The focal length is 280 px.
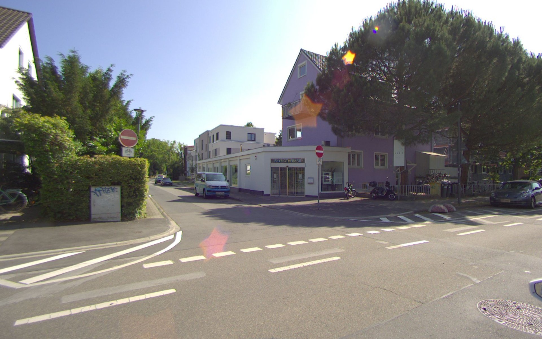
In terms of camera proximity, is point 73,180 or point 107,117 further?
point 107,117

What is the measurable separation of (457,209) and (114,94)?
52.3ft

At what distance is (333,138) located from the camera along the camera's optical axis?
73.8 feet

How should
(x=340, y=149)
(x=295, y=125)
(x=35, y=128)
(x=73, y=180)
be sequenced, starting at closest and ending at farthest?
1. (x=35, y=128)
2. (x=73, y=180)
3. (x=340, y=149)
4. (x=295, y=125)

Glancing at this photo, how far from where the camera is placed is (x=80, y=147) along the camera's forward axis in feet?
35.0

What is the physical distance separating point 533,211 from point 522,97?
8245 millimetres

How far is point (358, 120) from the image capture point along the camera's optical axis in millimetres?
16269

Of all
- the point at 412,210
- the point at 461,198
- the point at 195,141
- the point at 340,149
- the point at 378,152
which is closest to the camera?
the point at 412,210

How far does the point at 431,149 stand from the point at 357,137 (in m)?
11.3

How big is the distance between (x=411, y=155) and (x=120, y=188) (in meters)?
26.7

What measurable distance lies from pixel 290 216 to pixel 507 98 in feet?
57.1

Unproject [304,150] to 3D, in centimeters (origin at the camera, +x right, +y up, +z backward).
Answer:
(228, 145, -2027)

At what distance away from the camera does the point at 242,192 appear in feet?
75.4

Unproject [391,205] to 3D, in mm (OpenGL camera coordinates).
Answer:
(5792, -1590, -13636)

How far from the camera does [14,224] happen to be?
7414 millimetres

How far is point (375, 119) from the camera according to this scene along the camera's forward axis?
16030 mm

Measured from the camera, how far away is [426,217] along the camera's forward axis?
401 inches

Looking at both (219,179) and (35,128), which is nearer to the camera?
(35,128)

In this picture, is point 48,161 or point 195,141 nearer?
point 48,161

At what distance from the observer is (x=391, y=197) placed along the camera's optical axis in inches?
689

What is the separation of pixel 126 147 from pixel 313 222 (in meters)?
6.90

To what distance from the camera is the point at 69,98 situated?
10572 mm

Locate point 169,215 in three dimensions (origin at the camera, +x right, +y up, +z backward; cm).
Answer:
(-405, -164, -1092)
